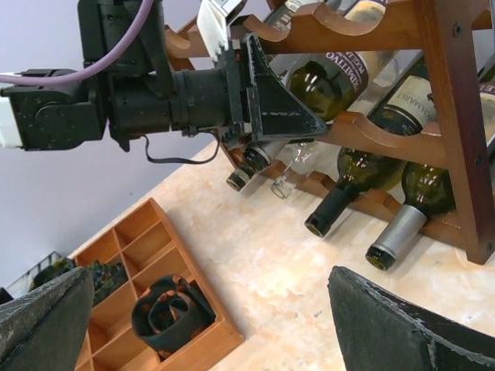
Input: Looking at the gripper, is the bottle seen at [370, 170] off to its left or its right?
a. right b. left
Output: a. right
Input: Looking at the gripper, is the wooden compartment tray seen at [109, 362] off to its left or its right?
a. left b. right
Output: a. left
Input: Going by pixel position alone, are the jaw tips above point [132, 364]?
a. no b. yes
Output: b. yes
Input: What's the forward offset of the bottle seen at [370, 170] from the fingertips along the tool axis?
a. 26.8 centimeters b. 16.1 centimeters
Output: a. 26.8 centimeters
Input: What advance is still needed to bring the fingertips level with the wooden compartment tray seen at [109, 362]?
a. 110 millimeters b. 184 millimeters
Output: a. 110 millimeters
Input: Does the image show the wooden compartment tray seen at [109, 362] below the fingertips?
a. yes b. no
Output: a. yes
